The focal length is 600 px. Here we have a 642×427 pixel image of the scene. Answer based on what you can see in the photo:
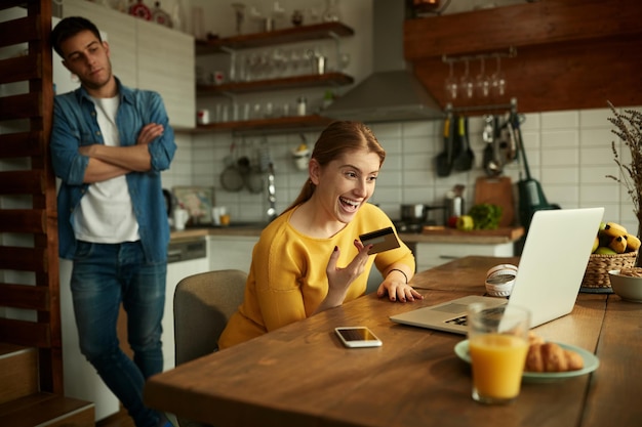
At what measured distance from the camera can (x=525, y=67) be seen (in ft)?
11.5

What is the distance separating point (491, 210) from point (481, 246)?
32cm

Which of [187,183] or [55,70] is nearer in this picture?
[55,70]

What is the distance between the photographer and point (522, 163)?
3.49 meters

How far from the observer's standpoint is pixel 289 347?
3.26 ft

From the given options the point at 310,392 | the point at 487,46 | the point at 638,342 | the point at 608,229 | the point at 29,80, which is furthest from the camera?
the point at 487,46

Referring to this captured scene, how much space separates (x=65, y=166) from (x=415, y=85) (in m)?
2.13

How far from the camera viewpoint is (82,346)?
7.42 feet

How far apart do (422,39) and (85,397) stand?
266cm

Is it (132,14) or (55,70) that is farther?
(132,14)

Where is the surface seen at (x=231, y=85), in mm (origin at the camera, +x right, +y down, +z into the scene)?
(-615, -878, 4105)

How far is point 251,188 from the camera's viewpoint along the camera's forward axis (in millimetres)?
4250

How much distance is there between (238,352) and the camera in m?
0.96

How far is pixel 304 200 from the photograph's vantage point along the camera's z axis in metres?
1.62

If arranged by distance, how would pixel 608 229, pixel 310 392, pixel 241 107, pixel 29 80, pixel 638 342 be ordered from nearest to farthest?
pixel 310 392
pixel 638 342
pixel 608 229
pixel 29 80
pixel 241 107

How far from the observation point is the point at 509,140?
137 inches

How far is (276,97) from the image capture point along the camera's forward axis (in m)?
4.20

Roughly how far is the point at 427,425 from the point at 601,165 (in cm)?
304

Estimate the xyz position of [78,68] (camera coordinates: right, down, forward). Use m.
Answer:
(-0.89, -0.53, 2.20)

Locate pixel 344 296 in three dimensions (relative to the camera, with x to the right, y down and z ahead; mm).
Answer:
(53, 191, 1377)

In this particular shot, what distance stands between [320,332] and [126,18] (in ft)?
9.36

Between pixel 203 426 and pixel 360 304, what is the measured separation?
43cm

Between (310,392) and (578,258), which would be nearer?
(310,392)
